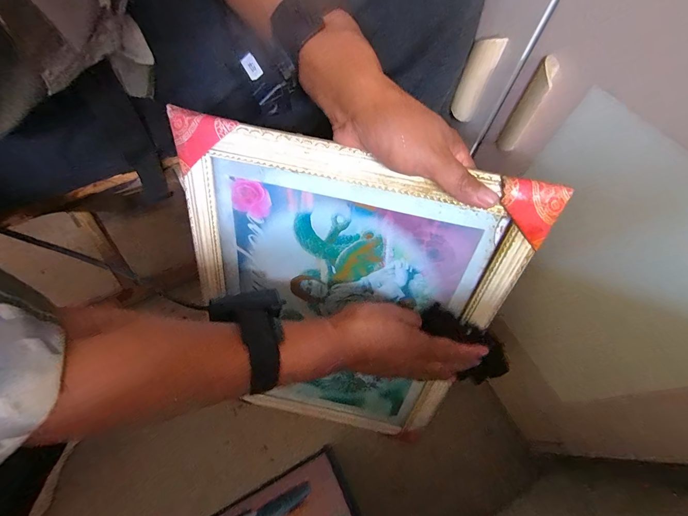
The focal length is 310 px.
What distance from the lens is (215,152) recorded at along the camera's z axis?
29.3 centimetres

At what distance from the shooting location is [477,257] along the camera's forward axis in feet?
1.052

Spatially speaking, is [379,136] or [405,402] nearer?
[379,136]

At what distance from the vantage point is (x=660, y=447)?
345 mm

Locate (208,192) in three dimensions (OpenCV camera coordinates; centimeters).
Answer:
(-13.8, -6.7, 31.8)

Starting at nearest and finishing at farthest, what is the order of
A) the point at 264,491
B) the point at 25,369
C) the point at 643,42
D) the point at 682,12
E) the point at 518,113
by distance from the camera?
the point at 25,369
the point at 682,12
the point at 643,42
the point at 518,113
the point at 264,491

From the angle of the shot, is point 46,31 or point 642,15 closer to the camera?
point 46,31

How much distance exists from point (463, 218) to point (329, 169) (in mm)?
134

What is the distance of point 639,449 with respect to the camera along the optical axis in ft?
1.200

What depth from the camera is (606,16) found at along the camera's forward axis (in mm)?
251

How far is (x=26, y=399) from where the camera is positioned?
173 millimetres

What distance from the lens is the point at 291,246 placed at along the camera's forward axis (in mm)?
362

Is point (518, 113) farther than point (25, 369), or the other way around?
point (518, 113)

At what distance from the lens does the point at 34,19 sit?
177 millimetres

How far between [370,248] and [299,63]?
7.31 inches

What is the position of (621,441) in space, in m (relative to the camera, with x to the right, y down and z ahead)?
(0.338, 0.223, 0.382)

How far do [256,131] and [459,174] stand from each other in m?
0.178

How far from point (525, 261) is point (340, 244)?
0.188 meters

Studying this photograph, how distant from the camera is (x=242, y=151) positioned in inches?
11.40

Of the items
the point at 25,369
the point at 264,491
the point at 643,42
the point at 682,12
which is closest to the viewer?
the point at 25,369

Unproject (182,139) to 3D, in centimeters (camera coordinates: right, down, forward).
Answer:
(-14.7, -10.8, 28.6)

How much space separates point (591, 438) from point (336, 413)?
1.187 feet

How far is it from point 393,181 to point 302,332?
160mm
